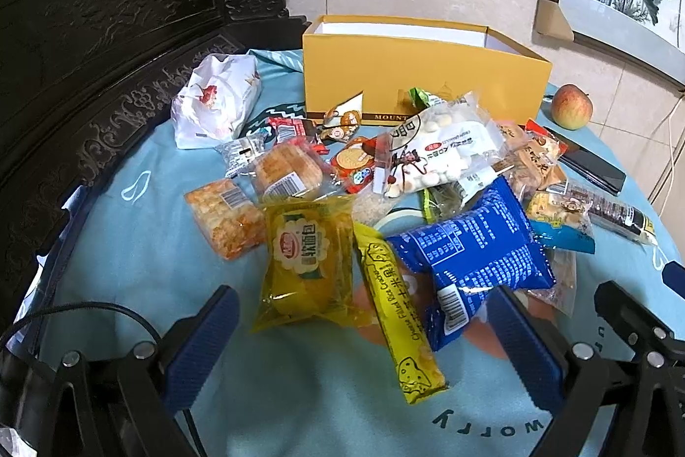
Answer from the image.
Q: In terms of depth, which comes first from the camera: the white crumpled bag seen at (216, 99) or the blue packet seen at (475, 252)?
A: blue packet
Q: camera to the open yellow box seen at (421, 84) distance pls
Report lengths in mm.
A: 342
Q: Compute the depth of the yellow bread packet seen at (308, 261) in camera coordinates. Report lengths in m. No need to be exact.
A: 0.18
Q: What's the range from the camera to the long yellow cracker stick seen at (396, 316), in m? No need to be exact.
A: 0.17
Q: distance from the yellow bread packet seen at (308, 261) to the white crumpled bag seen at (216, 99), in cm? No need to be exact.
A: 28
